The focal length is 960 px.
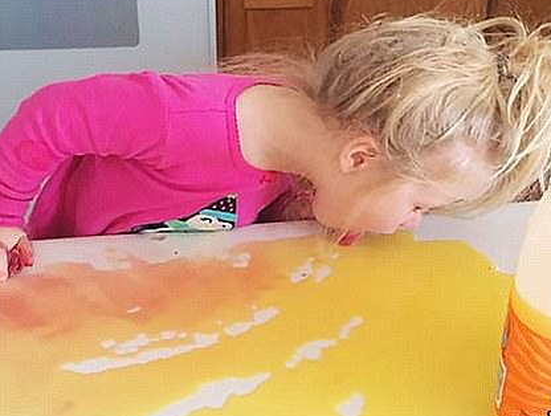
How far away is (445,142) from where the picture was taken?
754 millimetres

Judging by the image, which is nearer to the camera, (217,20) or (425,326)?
(425,326)

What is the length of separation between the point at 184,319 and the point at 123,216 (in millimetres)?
283

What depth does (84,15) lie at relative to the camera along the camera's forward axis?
2.08 meters

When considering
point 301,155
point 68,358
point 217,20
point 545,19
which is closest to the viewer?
point 68,358

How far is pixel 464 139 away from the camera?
0.75 metres

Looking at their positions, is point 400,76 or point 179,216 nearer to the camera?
point 400,76

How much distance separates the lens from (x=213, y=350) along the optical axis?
0.74 metres

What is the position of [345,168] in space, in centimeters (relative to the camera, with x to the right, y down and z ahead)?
(6, -3, 84)

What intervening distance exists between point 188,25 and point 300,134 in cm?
129

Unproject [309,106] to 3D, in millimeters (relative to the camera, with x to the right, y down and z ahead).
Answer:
(32, -94, 900)

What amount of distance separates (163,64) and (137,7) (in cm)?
14

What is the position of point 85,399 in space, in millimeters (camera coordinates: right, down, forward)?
(-134, 135, 686)

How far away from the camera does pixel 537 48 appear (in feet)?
2.43

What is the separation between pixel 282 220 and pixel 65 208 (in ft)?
0.89

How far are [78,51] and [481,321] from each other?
1.53 m

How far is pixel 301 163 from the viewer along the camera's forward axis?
0.90 m

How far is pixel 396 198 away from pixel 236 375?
0.21 m

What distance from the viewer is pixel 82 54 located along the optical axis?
2127 millimetres

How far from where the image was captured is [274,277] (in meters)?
0.83

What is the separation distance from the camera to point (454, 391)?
71 centimetres

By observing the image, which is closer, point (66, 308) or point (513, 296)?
point (513, 296)

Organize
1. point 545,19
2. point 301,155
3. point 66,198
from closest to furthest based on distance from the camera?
point 301,155 → point 66,198 → point 545,19
